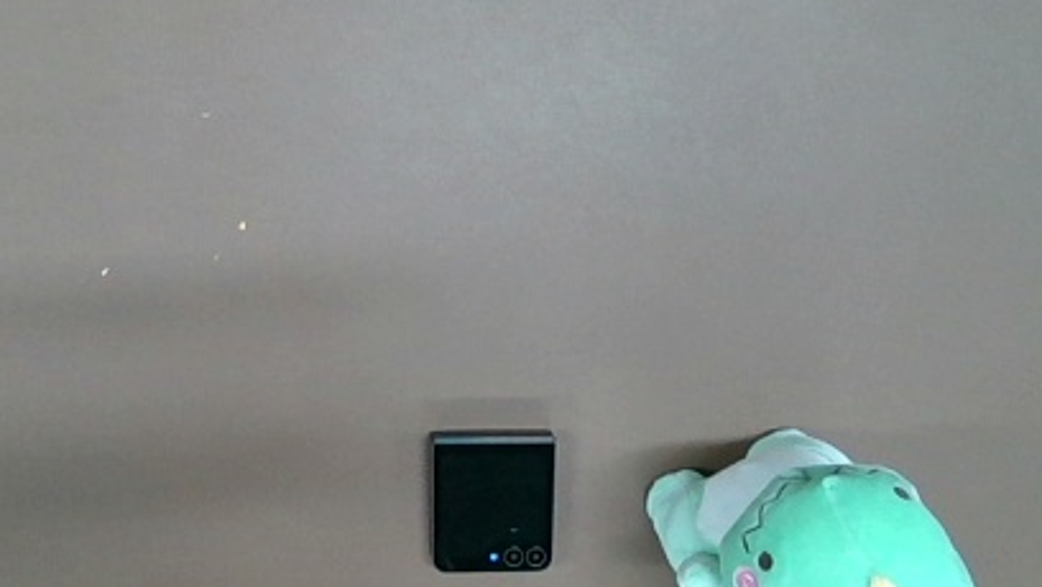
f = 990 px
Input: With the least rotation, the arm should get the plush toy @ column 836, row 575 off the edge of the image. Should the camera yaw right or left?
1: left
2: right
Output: 1
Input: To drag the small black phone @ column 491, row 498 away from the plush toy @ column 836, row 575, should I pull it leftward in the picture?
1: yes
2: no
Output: 1
